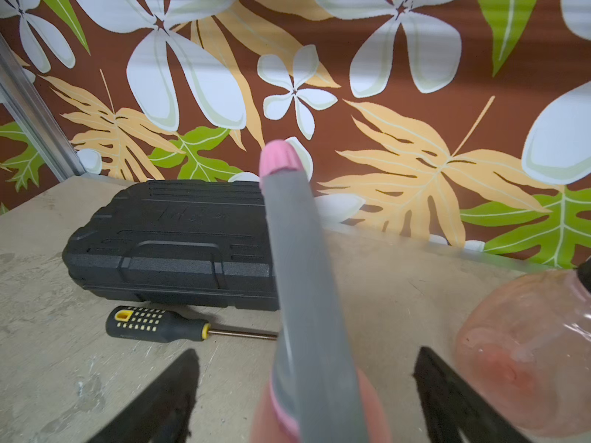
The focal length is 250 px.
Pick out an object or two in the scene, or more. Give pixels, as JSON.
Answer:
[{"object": "grey nozzle", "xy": [297, 249]}]

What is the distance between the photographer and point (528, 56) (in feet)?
0.68

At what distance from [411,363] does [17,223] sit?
562mm

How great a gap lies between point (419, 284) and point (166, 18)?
0.41 meters

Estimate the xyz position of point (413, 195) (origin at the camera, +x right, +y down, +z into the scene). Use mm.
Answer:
(156, -32, 322)

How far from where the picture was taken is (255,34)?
275 millimetres

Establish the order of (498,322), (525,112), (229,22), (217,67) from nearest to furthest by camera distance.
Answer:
1. (498,322)
2. (525,112)
3. (229,22)
4. (217,67)

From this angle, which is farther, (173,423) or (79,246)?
(79,246)

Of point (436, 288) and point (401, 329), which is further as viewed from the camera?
point (436, 288)

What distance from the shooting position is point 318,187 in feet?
1.20

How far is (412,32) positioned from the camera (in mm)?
226

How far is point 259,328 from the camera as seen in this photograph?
25.1 centimetres

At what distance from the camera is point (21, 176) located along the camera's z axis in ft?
1.55

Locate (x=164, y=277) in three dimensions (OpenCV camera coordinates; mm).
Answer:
(-121, 48, 236)

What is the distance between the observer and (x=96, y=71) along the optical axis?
1.240ft

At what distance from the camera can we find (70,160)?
1.671ft

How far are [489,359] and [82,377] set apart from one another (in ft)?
1.12

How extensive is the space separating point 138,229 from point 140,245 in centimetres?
2.3
